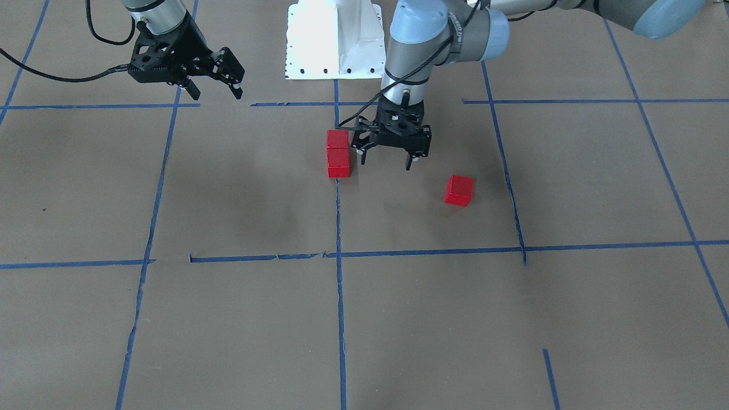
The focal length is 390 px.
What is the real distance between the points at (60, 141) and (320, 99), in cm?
61.8
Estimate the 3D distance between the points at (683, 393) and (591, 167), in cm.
50.1
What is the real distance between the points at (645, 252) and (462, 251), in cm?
41.0
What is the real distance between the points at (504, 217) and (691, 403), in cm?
48.6
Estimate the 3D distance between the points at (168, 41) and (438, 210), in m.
0.60
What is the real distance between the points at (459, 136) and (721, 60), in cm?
83.8
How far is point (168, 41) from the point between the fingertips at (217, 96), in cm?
16.0
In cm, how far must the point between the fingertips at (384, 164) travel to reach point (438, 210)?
17.8
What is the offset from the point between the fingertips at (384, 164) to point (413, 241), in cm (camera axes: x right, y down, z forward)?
6.6, 16.0, 5.4
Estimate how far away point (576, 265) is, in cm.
84.7
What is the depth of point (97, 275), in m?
0.79
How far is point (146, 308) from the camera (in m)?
0.78
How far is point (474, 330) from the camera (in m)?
0.78
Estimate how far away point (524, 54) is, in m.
1.10
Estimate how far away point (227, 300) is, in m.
0.79
